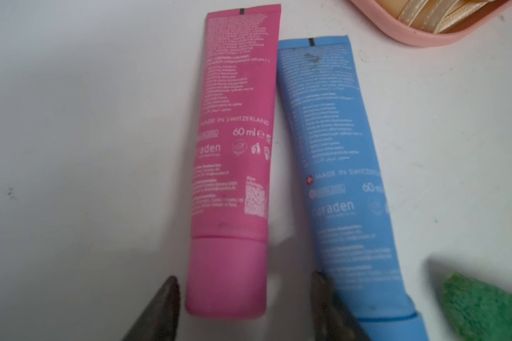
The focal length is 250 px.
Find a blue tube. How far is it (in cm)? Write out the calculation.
Pixel: (337, 167)
Endpoints: (310, 217), (386, 197)
Span in pixels = √((386 − 310)² + (217 − 197)²) = 79 px
True span ≈ 3.0 cm
Depth = focal length × true span ÷ span in pixels = 250 × 3.0 ÷ 79 = 9.5 cm
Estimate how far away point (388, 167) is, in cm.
12.0
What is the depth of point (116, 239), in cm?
10.9
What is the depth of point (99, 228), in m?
0.110
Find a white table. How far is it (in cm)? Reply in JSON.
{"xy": [45, 121], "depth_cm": 12.9}
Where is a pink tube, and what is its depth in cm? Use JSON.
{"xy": [234, 143], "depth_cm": 10.2}
